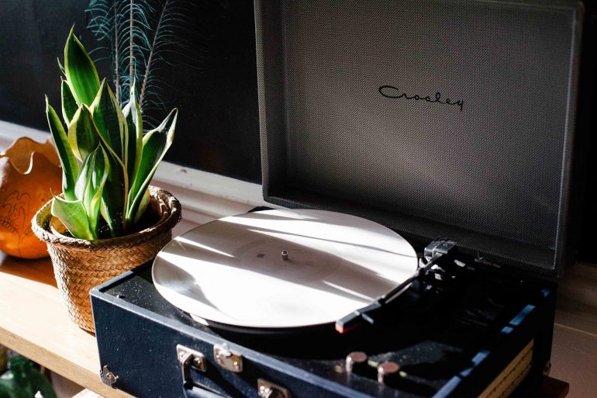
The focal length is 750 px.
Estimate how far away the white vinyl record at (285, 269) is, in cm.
86.1
